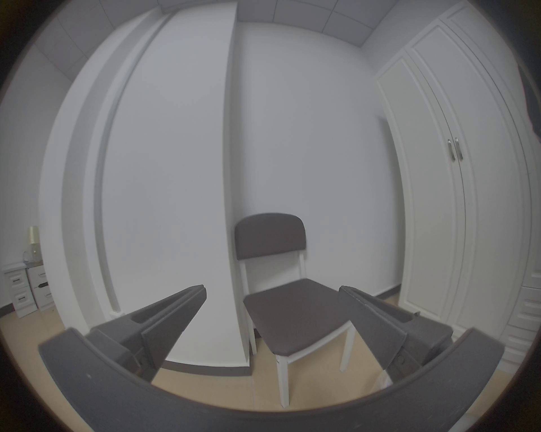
From this vantage point, how far off is the surface at (x=235, y=296)?
A) 33.3 cm
B) 53.3 cm

B

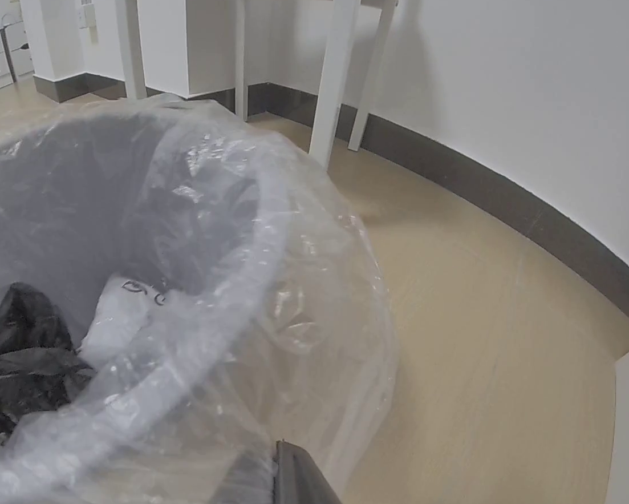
From this vantage point, how far off is the surface at (x=473, y=75)?
A) 39.2 cm
B) 55.3 cm

B

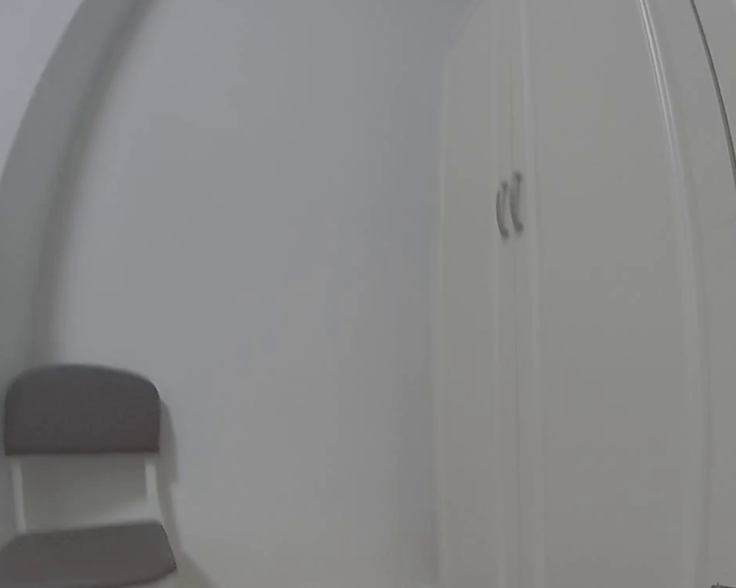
From this vantage point, how far off is the surface at (x=588, y=230)?
A) 48.3 cm
B) 88.7 cm

A

